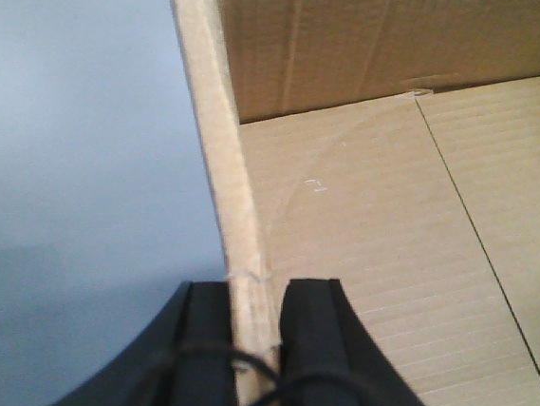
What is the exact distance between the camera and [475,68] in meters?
0.346

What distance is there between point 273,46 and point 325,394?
233 millimetres

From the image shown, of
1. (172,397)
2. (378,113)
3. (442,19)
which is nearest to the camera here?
(172,397)

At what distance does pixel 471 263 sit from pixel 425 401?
0.089 metres

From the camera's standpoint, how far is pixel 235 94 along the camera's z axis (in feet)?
1.012

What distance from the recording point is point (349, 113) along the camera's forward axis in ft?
1.140

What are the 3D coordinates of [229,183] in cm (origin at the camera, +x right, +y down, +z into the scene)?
(-0.9, -0.4, 10.7)

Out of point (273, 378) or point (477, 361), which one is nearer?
point (273, 378)

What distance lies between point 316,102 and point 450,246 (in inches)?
5.26

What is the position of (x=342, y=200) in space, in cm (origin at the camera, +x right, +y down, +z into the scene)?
(4.8, -0.2, 31.6)

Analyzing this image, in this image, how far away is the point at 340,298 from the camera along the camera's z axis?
10.2 cm

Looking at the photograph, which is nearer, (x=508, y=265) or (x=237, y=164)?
(x=237, y=164)

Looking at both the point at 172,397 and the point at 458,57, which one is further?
the point at 458,57

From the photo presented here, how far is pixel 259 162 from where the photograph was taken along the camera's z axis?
12.51 inches

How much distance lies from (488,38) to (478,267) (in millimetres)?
148

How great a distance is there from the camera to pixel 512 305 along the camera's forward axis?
29.6 cm

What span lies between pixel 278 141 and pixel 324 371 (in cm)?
25.8

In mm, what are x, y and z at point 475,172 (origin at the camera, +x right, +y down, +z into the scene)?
(143, -21, 334)

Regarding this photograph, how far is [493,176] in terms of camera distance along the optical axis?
33.3 cm

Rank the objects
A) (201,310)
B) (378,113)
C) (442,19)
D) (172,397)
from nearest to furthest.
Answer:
(172,397) < (201,310) < (442,19) < (378,113)

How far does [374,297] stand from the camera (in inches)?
11.61

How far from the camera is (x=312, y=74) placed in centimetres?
31.4

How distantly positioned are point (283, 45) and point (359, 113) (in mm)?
97
